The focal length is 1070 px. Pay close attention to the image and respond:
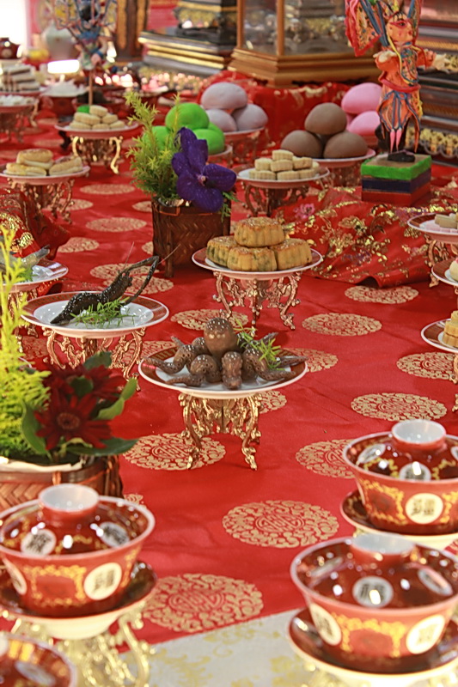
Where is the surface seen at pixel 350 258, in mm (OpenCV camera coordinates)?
(500, -349, 4418)

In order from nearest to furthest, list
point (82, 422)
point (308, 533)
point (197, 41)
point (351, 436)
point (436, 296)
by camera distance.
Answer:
point (82, 422) < point (308, 533) < point (351, 436) < point (436, 296) < point (197, 41)

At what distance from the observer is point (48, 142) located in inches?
303

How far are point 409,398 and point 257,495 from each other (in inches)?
31.2

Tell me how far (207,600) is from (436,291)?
243cm

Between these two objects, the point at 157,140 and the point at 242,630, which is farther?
the point at 157,140

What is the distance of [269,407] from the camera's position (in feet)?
10.2

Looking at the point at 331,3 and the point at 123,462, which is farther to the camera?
the point at 331,3

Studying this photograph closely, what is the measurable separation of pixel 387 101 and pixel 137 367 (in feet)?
5.82

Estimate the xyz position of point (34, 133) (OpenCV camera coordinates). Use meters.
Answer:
(-1.47, -1.59, 8.12)

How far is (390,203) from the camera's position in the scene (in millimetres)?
4504

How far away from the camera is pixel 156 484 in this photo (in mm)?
2615

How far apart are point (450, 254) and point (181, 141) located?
118 cm

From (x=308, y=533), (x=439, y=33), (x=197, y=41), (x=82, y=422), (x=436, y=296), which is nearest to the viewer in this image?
(x=82, y=422)

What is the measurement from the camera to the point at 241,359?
8.47 feet

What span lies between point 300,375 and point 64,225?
9.85ft

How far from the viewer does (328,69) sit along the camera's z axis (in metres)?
7.25

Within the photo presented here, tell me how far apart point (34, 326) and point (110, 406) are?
188 cm

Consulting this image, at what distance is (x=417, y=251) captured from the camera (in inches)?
171

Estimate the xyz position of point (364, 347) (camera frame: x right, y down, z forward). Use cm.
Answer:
(46, 1, 362)

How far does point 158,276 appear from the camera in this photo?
4.46m

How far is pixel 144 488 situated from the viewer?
2596 millimetres
